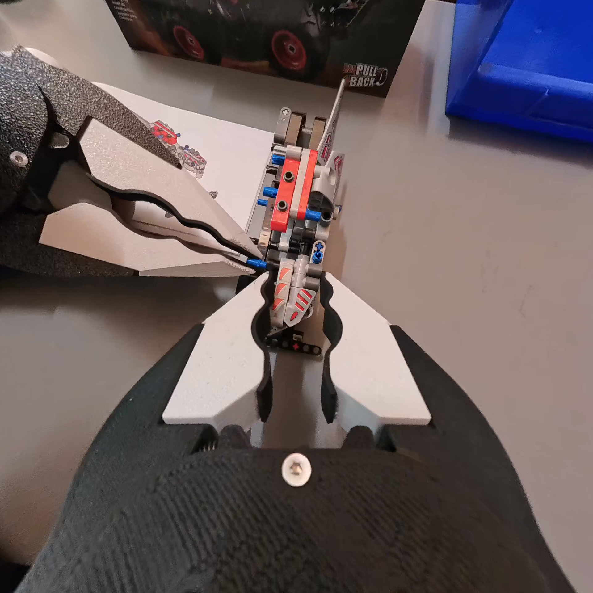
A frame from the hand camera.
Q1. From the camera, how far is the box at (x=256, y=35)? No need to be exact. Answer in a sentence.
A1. The distance between the camera and the box at (x=256, y=35) comes out to 22 cm.

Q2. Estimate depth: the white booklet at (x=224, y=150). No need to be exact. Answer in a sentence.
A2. The depth at the white booklet at (x=224, y=150) is 23 cm.

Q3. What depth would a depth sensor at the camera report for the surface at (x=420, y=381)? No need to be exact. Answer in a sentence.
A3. The estimated depth of the surface at (x=420, y=381) from the camera is 7 cm.

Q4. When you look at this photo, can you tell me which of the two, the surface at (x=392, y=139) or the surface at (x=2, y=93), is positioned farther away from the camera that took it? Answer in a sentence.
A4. Of the two, the surface at (x=392, y=139) and the surface at (x=2, y=93), the farther is the surface at (x=392, y=139).

